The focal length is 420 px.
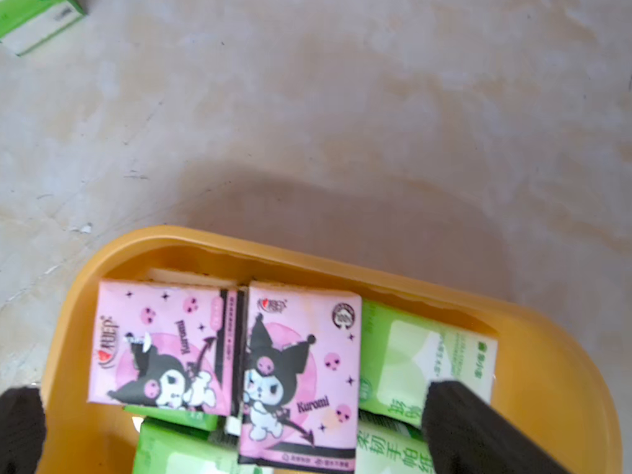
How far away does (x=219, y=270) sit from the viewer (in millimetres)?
226

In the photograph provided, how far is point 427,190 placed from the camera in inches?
10.92

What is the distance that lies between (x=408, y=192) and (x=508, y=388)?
0.358 ft

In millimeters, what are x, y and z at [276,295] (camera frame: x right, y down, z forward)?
(-20, 25, 202)

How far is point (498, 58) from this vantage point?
289 millimetres

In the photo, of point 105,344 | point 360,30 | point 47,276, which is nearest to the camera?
point 105,344

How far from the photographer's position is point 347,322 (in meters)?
0.20

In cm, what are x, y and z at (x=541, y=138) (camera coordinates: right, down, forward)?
(13.5, -5.9, 29.0)

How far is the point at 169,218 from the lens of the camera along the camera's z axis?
25.2 cm

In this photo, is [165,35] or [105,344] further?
[165,35]

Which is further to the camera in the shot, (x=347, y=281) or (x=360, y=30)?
(x=360, y=30)

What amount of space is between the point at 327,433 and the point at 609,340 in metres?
0.18

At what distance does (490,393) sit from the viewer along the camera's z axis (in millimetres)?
238

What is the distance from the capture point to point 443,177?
0.28 m

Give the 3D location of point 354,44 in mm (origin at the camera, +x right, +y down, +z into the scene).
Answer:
(24, -118, 275)

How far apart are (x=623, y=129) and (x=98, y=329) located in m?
0.33

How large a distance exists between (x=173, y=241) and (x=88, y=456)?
12.7 cm

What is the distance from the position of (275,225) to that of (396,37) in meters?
0.14

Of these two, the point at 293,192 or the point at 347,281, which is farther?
the point at 293,192

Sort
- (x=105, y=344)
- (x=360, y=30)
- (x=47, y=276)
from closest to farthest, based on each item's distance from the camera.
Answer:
(x=105, y=344) < (x=47, y=276) < (x=360, y=30)

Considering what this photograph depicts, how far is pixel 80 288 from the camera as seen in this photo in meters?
0.18

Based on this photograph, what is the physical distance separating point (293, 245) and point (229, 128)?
0.08 meters

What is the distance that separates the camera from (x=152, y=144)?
0.827ft
